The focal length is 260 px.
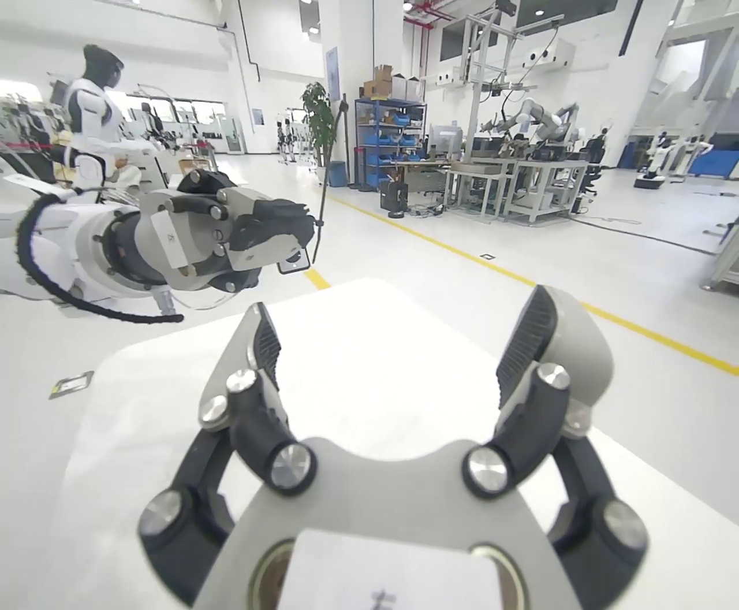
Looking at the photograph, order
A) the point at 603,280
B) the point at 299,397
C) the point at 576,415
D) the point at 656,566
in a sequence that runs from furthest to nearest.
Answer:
the point at 603,280, the point at 299,397, the point at 656,566, the point at 576,415

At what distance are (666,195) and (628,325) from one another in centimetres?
535.6

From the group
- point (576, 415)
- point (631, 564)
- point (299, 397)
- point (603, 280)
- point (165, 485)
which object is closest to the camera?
point (631, 564)

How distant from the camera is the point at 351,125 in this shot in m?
4.504

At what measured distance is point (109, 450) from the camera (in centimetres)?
33.1

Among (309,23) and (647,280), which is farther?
(309,23)

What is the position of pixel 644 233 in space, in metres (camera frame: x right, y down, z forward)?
(3.255, -0.674, 3.321)

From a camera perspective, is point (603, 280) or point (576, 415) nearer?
point (576, 415)

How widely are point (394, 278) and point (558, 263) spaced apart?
165.2 cm

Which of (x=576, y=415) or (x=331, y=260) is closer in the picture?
(x=576, y=415)

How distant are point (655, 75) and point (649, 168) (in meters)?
1.627

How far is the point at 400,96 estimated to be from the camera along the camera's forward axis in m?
4.283

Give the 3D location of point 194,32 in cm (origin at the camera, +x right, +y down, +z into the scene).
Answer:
(-384.8, -494.6, 501.0)

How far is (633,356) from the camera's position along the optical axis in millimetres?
1451

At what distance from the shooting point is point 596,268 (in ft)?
7.981

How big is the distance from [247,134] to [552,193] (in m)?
6.263

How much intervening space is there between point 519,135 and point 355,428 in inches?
173.11

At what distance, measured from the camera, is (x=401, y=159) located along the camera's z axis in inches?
174.20

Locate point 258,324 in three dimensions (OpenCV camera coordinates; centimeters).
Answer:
(-5.1, 1.5, 9.8)

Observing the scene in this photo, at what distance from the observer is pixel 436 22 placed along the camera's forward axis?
559.1 cm

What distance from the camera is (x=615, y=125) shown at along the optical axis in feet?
16.671

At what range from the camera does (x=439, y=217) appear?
3.751 meters

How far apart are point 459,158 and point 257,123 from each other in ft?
15.557
